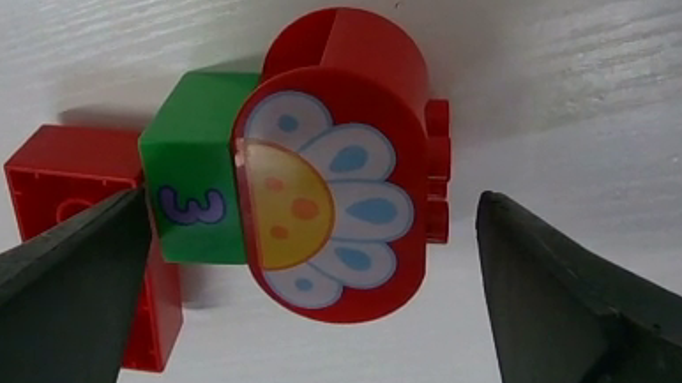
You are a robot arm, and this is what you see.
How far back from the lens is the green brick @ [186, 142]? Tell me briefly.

The green brick @ [186, 142] appears at a camera distance of 13.6 cm.

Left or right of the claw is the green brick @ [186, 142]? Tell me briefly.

Aligning the TCP with the green brick @ [186, 142] requires a shift to the left.

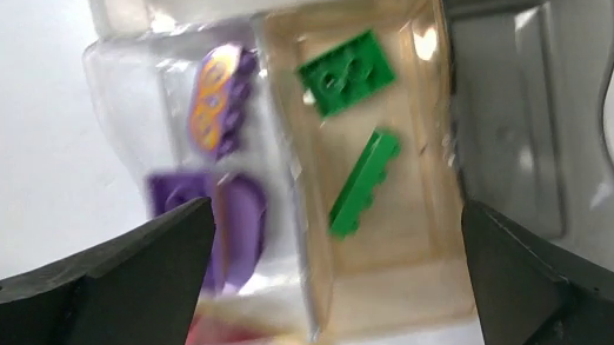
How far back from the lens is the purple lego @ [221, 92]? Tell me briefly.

The purple lego @ [221, 92] appears at a camera distance of 24.0 cm.

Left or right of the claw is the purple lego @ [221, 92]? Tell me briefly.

Aligning the TCP with the purple lego @ [221, 92] requires a shift to the left.

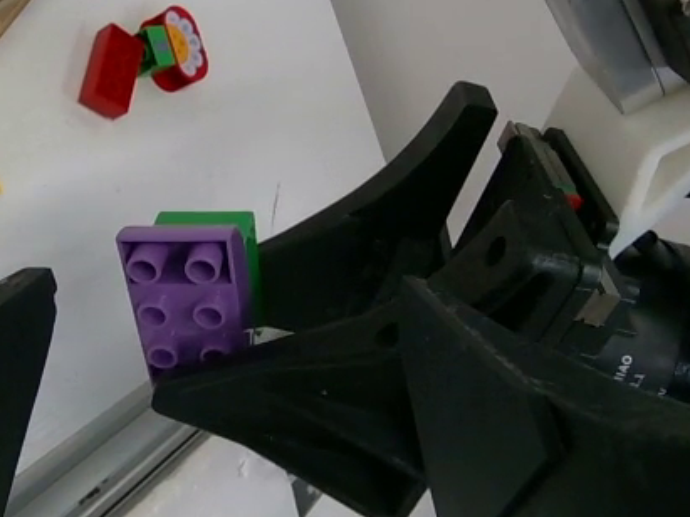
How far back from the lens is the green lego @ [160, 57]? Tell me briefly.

The green lego @ [160, 57] appears at a camera distance of 50.8 cm.

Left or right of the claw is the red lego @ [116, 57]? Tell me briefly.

Aligning the TCP with the red lego @ [116, 57] requires a shift to the left.

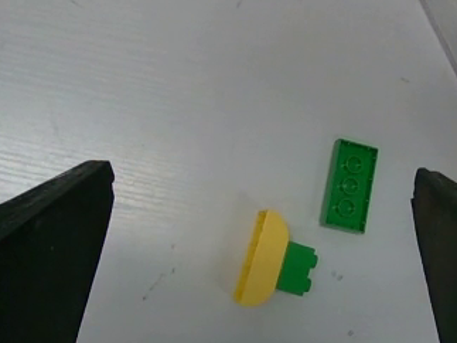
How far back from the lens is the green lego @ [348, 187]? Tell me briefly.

The green lego @ [348, 187] appears at a camera distance of 40.7 cm.

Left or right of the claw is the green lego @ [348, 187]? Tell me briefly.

Aligning the TCP with the green lego @ [348, 187] requires a shift to the right.

